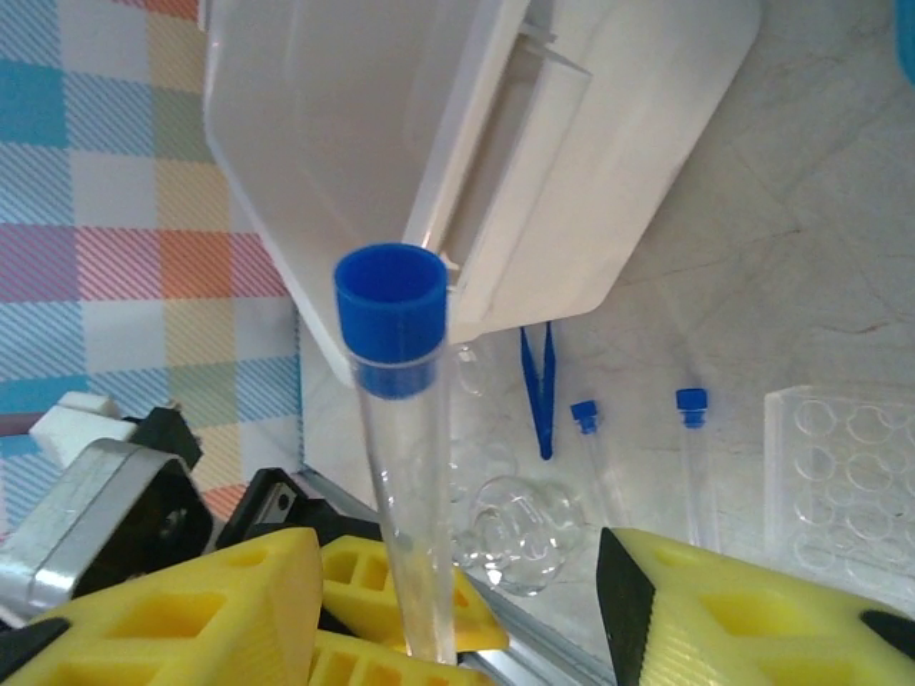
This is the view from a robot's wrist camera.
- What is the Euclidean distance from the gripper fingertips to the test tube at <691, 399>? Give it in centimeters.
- Approximately 24.2 cm
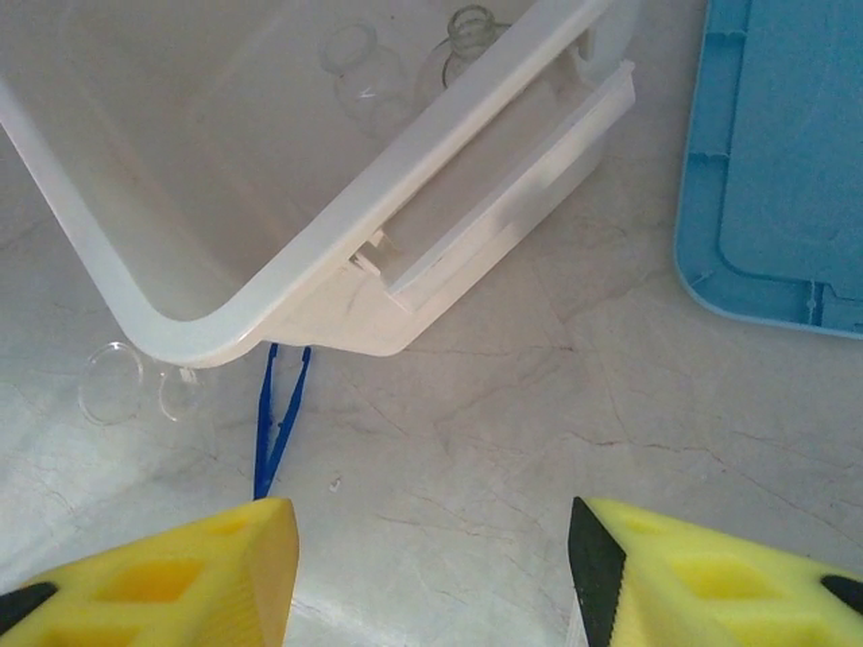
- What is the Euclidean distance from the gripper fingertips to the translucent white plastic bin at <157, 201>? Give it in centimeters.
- Approximately 22.2 cm
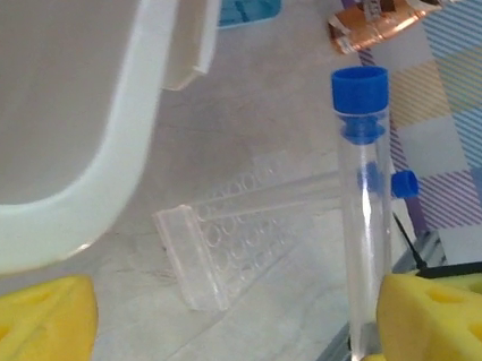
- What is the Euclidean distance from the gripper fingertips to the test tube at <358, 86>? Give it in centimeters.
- Approximately 6.3 cm
